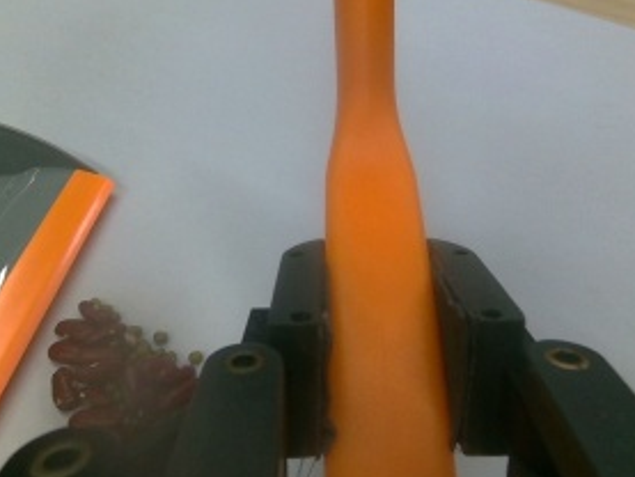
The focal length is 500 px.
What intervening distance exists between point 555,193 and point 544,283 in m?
0.051

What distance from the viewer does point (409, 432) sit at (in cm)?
7.7

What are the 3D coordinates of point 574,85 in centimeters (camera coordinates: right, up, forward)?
(13.9, 8.3, 26.8)

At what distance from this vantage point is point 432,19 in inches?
12.49

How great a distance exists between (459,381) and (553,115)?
0.217 meters

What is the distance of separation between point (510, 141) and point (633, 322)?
10.4cm

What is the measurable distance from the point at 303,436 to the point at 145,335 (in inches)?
4.66

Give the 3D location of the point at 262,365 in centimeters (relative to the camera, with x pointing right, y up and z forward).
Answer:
(-0.8, -1.8, 7.1)

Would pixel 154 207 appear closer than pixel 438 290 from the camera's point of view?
No

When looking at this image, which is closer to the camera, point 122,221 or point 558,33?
point 122,221

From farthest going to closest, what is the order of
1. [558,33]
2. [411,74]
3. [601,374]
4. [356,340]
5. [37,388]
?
1. [558,33]
2. [411,74]
3. [37,388]
4. [356,340]
5. [601,374]

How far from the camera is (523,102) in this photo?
260 millimetres

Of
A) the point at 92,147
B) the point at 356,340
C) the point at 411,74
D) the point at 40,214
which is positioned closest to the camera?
the point at 356,340

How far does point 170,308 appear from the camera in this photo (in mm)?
187

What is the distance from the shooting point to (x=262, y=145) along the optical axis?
0.804ft

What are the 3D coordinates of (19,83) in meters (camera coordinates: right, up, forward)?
(-0.169, 0.088, 0.287)

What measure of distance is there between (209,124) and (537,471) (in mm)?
228

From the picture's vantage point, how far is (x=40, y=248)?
0.199 m

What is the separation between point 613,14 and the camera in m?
0.349

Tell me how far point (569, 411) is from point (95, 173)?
224 millimetres

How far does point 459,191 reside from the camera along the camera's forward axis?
0.221 m

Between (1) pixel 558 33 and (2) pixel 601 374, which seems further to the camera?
(1) pixel 558 33

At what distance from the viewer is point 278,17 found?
0.326 m
